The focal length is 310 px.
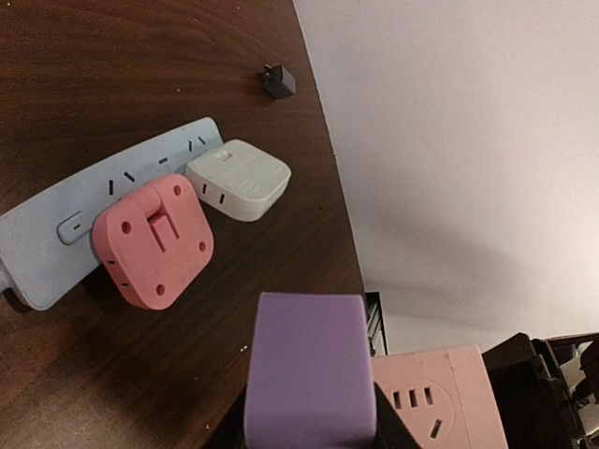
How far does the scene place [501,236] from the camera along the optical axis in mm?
541

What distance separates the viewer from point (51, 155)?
0.127m

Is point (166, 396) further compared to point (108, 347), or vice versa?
point (166, 396)

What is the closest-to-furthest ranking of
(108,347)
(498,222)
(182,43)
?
(108,347), (182,43), (498,222)

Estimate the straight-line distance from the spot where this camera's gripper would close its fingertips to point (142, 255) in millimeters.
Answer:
99

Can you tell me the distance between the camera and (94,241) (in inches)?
4.82

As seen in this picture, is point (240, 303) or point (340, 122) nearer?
point (240, 303)

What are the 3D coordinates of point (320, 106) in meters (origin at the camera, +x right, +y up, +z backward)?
(0.023, 0.225, -0.524)

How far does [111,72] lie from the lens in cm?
16.3

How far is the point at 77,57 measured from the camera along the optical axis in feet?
0.453

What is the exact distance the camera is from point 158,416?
0.537 ft

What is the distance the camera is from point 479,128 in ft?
1.594

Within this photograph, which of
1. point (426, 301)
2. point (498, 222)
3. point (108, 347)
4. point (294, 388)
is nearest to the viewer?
point (294, 388)

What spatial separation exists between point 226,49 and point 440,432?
35.7cm

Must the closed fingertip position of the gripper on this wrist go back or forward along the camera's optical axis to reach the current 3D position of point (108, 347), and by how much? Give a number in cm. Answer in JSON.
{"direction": "forward", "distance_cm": 5.3}

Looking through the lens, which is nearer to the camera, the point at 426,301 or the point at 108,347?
the point at 108,347

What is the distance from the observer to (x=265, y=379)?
73mm

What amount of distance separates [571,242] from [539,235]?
84 mm

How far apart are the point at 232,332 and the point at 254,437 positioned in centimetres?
19.3

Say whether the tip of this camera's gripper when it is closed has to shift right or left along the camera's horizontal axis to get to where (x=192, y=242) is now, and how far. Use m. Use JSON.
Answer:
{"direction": "left", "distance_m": 0.065}

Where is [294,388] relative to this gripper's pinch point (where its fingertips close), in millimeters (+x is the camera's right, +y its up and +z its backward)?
(-4, 15, 23)

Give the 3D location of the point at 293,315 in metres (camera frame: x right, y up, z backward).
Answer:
(-0.004, -0.024, -0.090)

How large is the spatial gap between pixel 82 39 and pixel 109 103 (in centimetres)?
5.0

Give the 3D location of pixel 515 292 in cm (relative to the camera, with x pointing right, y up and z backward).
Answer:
(45.0, -12.6, -57.3)

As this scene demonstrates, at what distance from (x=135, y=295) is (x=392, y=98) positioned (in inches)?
20.55

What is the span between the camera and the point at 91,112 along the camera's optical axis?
151mm

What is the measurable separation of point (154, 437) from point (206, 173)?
6.72 inches
